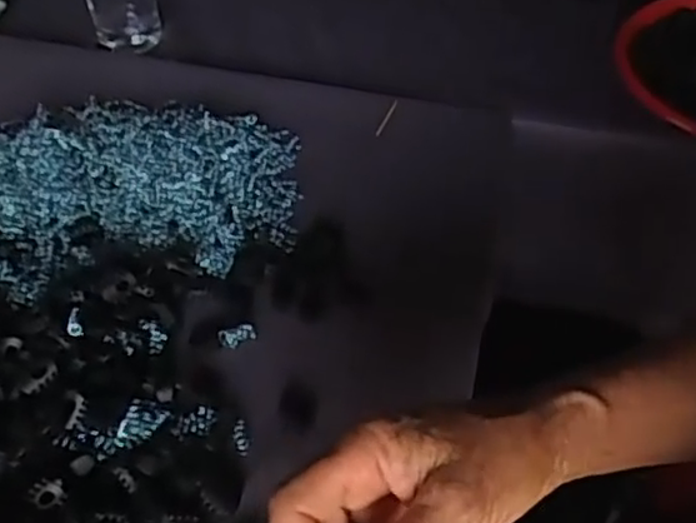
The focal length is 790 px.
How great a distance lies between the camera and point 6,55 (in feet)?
2.254

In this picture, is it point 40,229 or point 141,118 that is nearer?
point 40,229

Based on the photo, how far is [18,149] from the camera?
0.572 m

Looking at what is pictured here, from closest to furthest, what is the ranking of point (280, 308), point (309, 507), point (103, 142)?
point (309, 507)
point (280, 308)
point (103, 142)

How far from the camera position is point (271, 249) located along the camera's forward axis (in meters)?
0.538

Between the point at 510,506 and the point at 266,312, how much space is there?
0.250 metres

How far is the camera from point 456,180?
67.4cm

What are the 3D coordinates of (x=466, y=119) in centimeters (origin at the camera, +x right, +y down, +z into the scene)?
(10.1, -12.1, 66.0)

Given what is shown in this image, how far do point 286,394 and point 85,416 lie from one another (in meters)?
0.112

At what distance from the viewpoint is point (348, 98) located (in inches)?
25.92

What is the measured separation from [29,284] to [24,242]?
0.042 meters

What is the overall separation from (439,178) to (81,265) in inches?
11.84

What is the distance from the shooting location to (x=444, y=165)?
26.16 inches

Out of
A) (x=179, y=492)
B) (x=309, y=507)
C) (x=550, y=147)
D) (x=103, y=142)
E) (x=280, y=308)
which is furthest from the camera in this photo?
(x=550, y=147)

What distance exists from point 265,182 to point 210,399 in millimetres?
186

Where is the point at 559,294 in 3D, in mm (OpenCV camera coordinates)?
(219, 33, 808)

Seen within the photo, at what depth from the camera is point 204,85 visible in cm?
66.4

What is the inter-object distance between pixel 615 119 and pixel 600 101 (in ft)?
0.064

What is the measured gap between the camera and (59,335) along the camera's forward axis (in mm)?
459

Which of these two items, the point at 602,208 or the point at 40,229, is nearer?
the point at 40,229

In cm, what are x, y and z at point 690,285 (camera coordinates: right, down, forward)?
(34.3, 2.4, 77.7)

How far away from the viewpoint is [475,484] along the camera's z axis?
288mm

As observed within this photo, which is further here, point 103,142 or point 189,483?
point 103,142
